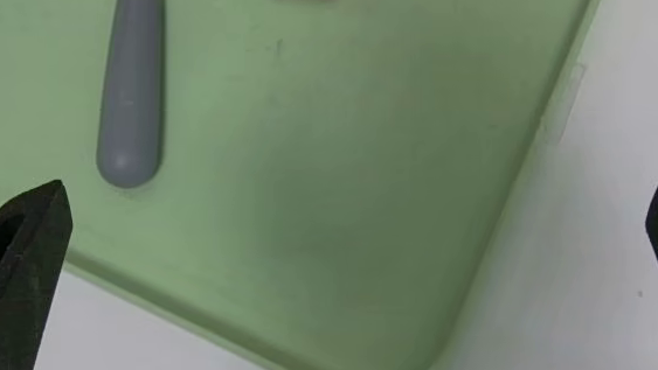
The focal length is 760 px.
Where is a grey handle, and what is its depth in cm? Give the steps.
Position in the image: (137, 41)
Edges: (104, 82), (161, 86)
Span in pixels = sqrt((161 - 104)**2 + (86 - 82)**2) = 57 px
Actual span ~ 2.3 cm
Depth = focal length * actual span / span in pixels = 760 * 2.3 / 57 = 30.7 cm
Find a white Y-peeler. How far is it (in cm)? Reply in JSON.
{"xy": [131, 119], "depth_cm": 29.2}
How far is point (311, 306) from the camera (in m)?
0.276
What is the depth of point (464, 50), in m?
0.276
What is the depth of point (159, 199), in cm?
30.3
